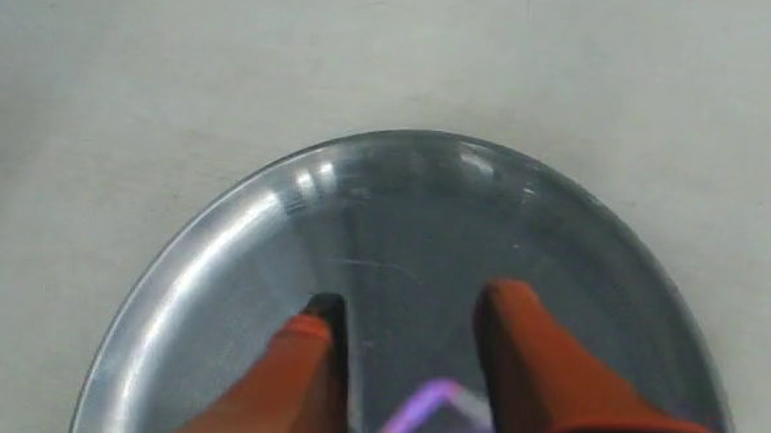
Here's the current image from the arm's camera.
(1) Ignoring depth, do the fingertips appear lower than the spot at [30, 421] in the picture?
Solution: No.
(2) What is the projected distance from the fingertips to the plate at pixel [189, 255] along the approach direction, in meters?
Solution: 0.163 m.
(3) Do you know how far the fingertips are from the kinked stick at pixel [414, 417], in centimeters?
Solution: 15.8 cm.
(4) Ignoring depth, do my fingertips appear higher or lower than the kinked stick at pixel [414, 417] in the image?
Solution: Higher.
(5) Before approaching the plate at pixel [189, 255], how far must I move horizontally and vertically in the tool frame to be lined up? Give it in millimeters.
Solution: 102 mm left, 73 mm down.
